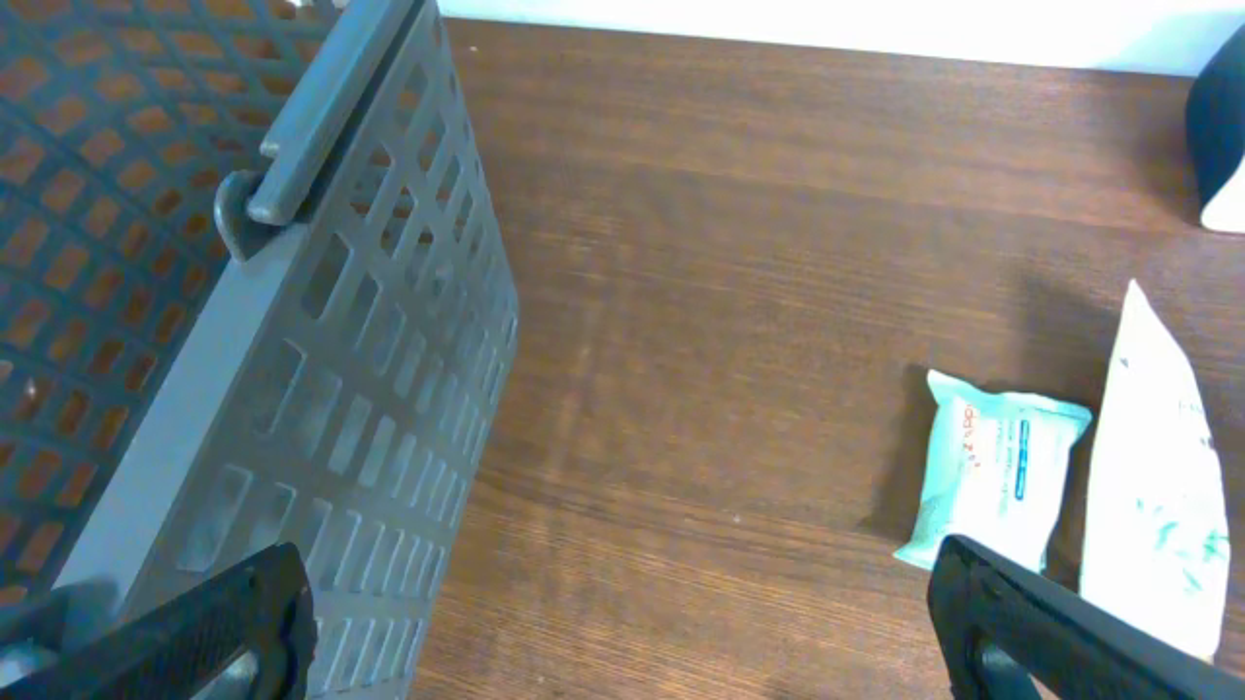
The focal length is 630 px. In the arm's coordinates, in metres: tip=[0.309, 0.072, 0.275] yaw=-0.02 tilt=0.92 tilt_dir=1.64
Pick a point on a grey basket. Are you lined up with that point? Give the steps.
Grey basket: at (308, 434)
Spot straight below the gripper: (683, 640)
Offset right in the picture ≈ -0.106 m
Offset up in the picture ≈ 0.050 m
Picture right, in the arm's axes = (cos(yaw), sin(yaw)) = (cos(-0.02), sin(-0.02)) = (1.000, -0.020)
Picture up, in the arm's axes = (-sin(yaw), cos(yaw)) = (0.020, 1.000)
Move = offset right × picture right + offset up × picture up = -0.106 × (1.000, -0.020) + 0.050 × (0.020, 1.000) = (-0.105, 0.052) m
New position = tip + move = (0.309, 0.072) + (-0.105, 0.052) = (0.204, 0.124) m
Length of the move = √((-0.105)² + 0.052²) = 0.117 m
Lined up (within 0.02 m)? 0.117 ≥ 0.02, so no
